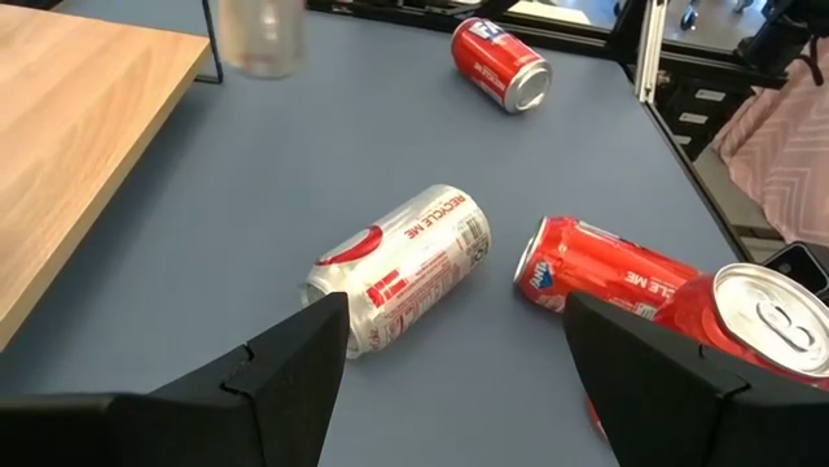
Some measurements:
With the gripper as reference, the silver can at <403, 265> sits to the left.
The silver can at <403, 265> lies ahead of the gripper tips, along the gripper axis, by 4.7 inches.
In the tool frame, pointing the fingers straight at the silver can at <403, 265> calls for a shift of 0.7 inches left and 1.6 inches down.
